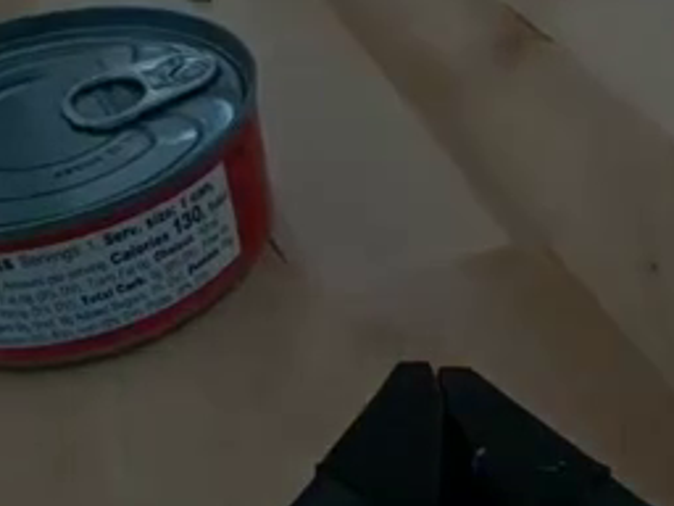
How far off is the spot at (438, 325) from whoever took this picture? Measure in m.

It's roughly 0.158 m from the lens.

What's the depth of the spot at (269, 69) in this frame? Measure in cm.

Somewhere near 24.3 cm.

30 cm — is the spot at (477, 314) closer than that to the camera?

Yes.

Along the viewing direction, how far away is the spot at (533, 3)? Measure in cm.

Somewhere near 26.1 cm.

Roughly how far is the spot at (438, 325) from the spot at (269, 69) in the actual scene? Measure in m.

Looks like 0.114 m.

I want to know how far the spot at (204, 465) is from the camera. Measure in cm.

The camera is 13.9 cm from the spot at (204, 465).

